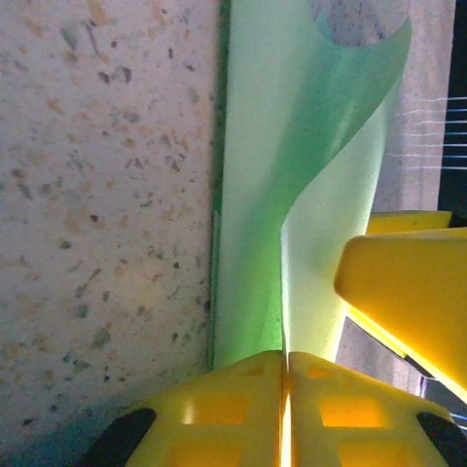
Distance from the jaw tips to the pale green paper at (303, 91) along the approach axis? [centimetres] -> 5.5 cm more.
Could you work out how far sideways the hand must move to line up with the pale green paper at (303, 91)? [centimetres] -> Close to 0.5 cm right.
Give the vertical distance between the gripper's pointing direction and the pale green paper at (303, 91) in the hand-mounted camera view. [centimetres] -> Offset is 5.9 cm up.
